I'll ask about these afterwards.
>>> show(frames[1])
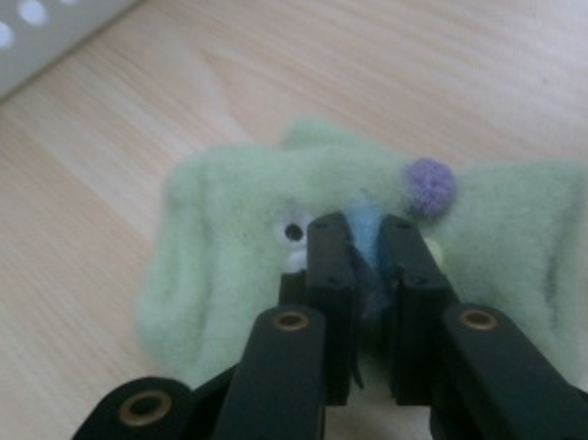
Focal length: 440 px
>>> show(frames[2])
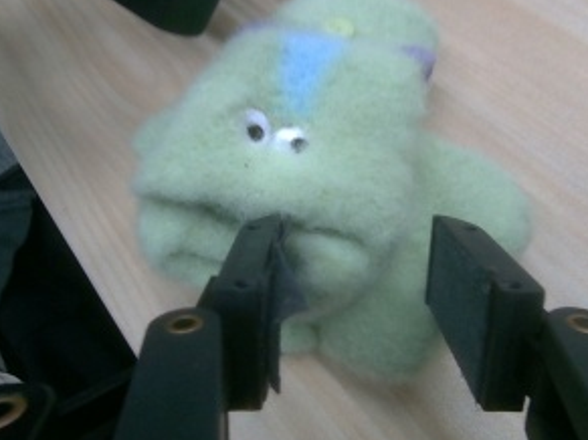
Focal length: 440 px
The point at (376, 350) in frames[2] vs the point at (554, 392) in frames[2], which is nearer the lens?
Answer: Between the point at (376, 350) in frames[2] and the point at (554, 392) in frames[2], the one closer to the camera is the point at (554, 392) in frames[2].
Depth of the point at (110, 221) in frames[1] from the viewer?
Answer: The estimated depth of the point at (110, 221) in frames[1] from the camera is 15.0 centimetres.
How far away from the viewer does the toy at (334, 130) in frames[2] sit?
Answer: Looking through the camera, the toy at (334, 130) in frames[2] is about 11.3 centimetres away.
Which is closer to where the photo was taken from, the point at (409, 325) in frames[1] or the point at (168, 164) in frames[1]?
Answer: Weighing the point at (409, 325) in frames[1] against the point at (168, 164) in frames[1] for camera distance, the nearer is the point at (409, 325) in frames[1].
